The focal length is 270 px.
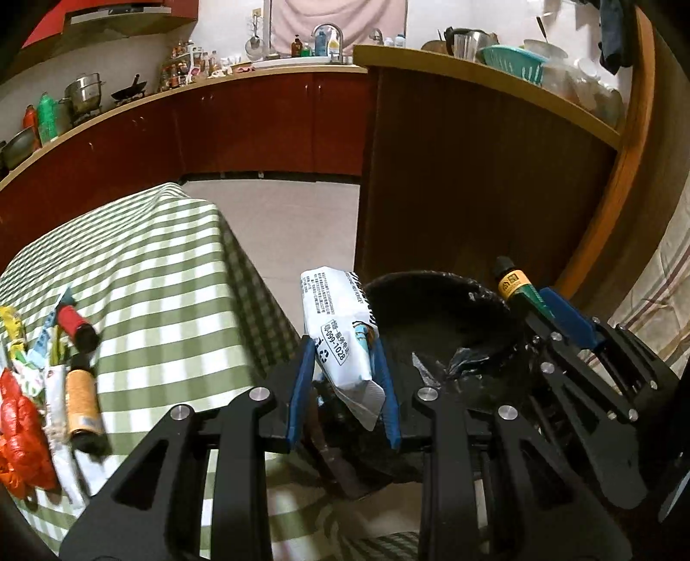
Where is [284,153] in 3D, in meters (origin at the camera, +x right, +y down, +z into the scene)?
(-0.395, -0.805, 1.535)

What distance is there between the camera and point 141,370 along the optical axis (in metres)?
0.123

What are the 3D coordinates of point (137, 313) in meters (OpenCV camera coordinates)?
(-0.154, 0.025, 0.151)

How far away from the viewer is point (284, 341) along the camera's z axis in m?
0.477

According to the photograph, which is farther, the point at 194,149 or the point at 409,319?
the point at 194,149

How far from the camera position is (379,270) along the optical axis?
650 millimetres

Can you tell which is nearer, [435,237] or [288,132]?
[435,237]

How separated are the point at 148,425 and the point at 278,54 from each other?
2330 millimetres

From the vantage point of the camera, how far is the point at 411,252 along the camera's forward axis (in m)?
0.594

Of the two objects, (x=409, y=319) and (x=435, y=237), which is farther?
(x=435, y=237)

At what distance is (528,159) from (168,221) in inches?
23.25

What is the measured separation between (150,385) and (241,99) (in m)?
1.727

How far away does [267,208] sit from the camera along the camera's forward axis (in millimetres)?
1420

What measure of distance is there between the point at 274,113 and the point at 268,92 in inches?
5.75

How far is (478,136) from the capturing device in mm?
385

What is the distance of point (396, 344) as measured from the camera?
30.8cm

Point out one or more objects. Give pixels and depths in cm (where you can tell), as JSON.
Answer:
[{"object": "red crumpled wrapper", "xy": [17, 431]}, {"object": "black cap", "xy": [505, 265], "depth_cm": 16.5}, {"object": "black plastic bag", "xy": [435, 302], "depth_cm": 29.8}, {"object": "orange-labelled small bottle", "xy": [82, 397]}]

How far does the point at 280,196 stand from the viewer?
4.987ft
